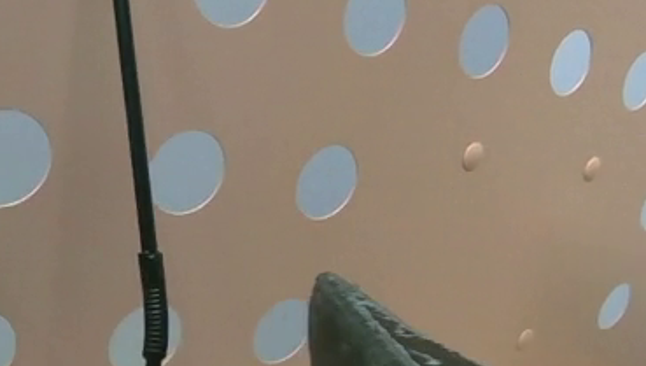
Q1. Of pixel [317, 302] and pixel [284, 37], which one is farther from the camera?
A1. pixel [284, 37]

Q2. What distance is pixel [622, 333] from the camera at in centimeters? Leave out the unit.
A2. 33.7

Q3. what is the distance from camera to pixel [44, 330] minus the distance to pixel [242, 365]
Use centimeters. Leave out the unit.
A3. -4.2

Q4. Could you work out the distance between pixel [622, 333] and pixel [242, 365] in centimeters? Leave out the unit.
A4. 20.2

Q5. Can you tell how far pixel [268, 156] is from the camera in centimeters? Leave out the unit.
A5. 17.8

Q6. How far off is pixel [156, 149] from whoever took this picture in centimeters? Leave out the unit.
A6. 15.6

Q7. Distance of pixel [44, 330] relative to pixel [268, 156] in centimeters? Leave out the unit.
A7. 6.4

